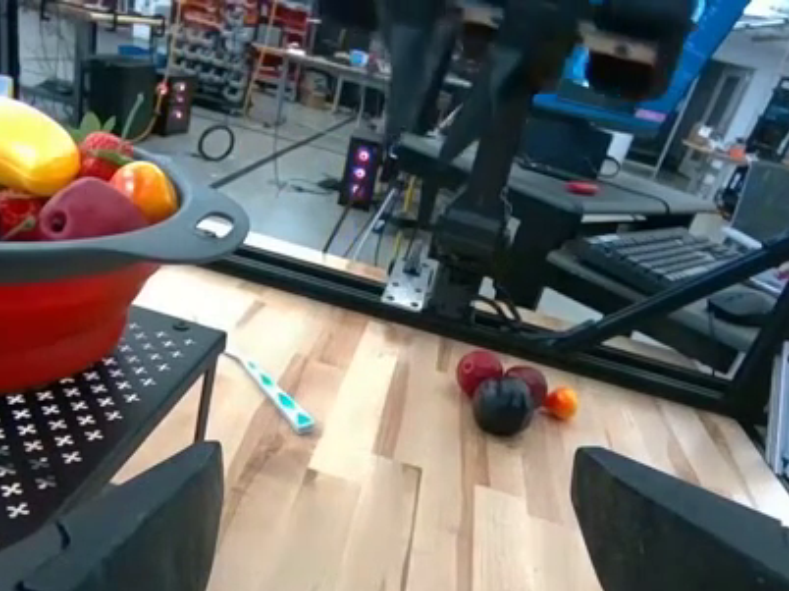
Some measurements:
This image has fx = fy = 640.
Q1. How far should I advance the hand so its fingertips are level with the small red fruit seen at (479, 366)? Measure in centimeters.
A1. 39.2 cm

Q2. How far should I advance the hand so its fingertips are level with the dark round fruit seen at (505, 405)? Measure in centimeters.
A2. 33.8 cm

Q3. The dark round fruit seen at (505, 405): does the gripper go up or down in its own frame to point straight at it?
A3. down

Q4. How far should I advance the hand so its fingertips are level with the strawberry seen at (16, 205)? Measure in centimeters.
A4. 15.6 cm

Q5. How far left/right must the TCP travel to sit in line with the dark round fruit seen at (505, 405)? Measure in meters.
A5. right by 0.109 m

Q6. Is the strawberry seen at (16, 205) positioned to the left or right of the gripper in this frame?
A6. left

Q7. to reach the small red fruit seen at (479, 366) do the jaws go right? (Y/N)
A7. Y

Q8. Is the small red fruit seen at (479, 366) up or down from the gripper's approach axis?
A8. down

